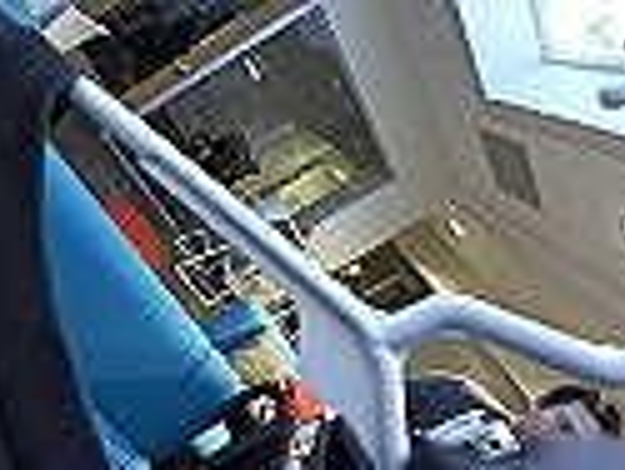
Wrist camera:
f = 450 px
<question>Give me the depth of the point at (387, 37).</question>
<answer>About 3.89 metres.</answer>
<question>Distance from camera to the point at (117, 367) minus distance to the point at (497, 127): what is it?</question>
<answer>About -2.19 metres.</answer>
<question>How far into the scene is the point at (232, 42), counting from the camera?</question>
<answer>About 3.65 metres.</answer>
